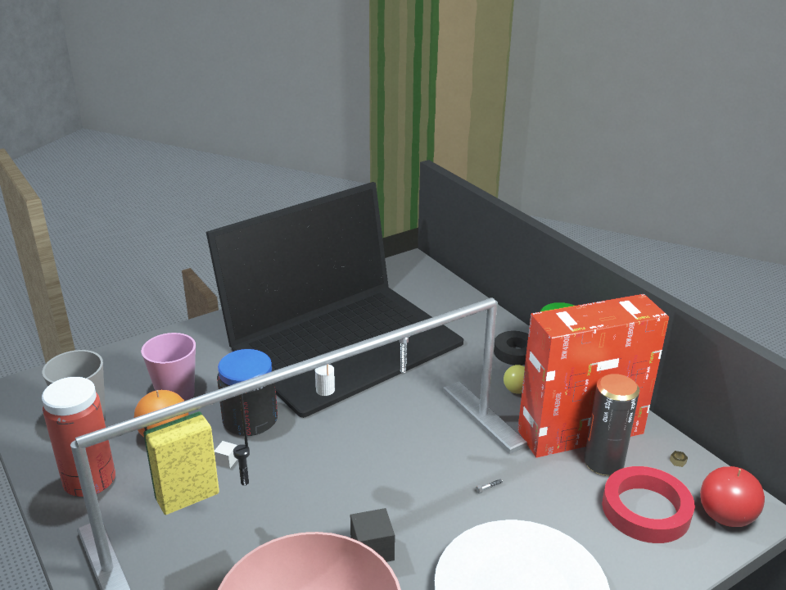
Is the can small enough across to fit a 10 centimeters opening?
Yes
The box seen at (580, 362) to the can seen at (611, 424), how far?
8.6 centimeters
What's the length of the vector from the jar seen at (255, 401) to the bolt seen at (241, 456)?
16.7 centimeters
